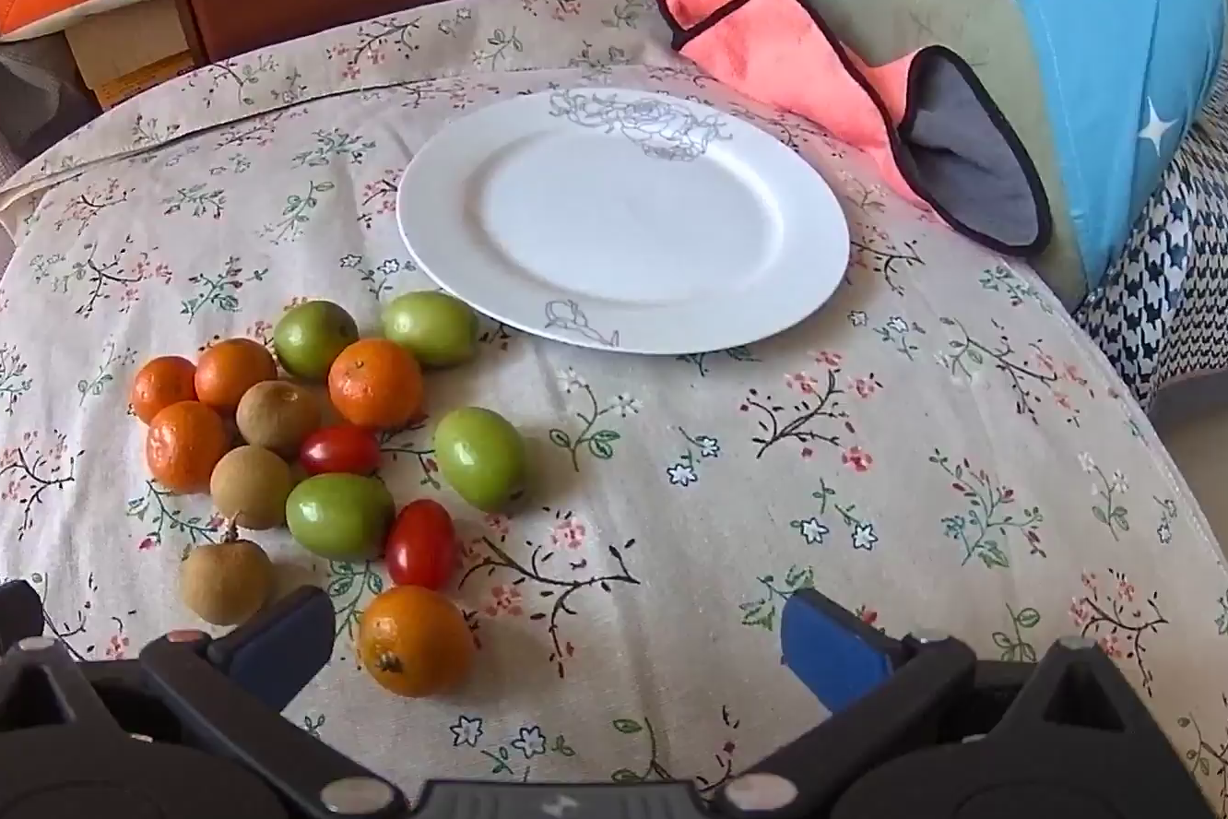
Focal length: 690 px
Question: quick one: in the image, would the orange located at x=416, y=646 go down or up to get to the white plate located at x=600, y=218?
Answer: up

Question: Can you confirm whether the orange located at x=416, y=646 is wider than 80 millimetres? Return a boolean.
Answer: false

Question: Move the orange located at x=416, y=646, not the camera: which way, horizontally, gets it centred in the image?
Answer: right

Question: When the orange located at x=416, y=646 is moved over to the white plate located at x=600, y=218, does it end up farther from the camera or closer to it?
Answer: farther

